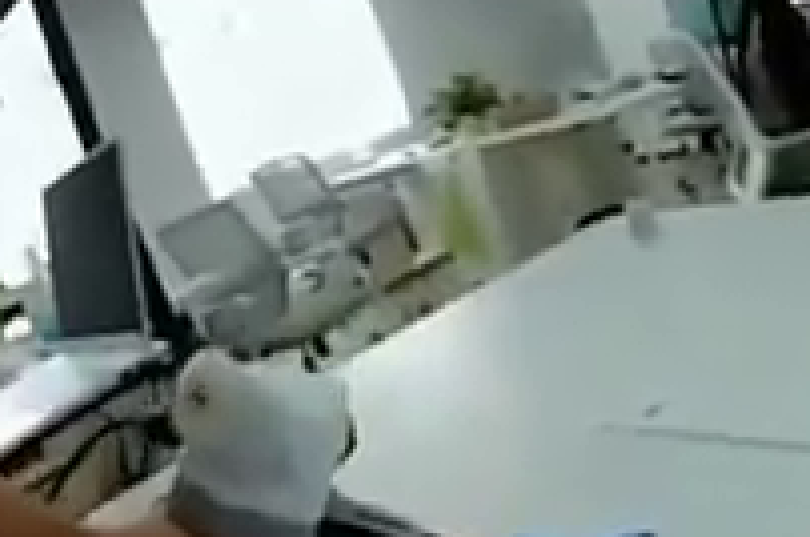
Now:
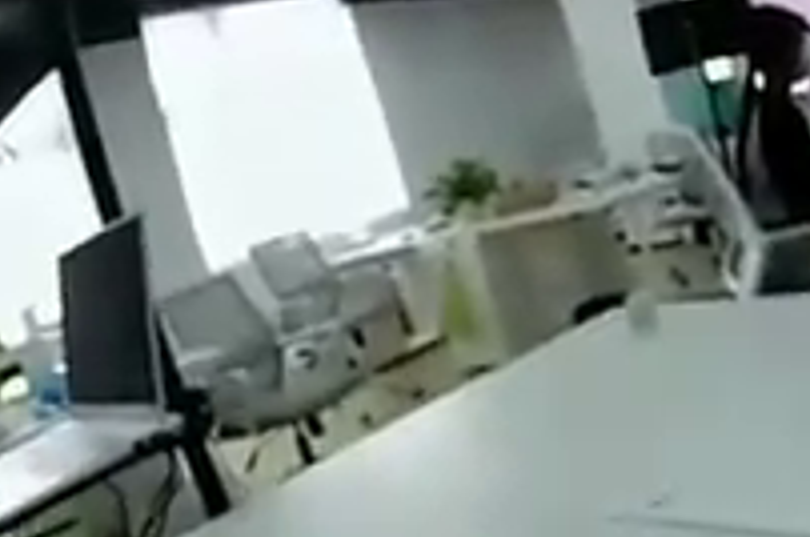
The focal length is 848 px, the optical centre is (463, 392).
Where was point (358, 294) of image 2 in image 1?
[362, 213]
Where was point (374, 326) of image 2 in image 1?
[380, 245]
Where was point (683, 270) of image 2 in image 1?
[690, 180]
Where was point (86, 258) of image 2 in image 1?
[67, 191]
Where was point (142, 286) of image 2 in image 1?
[124, 216]
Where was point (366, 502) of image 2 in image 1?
[364, 420]
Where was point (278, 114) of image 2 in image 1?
[273, 37]
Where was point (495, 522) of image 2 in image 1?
[493, 435]
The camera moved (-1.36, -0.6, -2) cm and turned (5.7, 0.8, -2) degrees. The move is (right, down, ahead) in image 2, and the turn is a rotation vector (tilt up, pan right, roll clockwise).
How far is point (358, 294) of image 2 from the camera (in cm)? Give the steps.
Same point in image 1: (362, 213)
Lens distortion: small
Corrected for the turn = (362, 213) rotated by (-5.7, -0.8, 2) degrees = (356, 296)
Shift in x = 356 − 358 = -2 px, too small to triangulate
Depth by eye ≈ 474.6 cm
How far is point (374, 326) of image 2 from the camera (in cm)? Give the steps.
Same point in image 1: (380, 245)
Lens distortion: small
Corrected for the turn = (380, 245) rotated by (-5.7, -0.8, 2) degrees = (373, 328)
Shift in y = 328 − 326 = 2 px, too small to triangulate
Depth by eye ≈ 477.2 cm
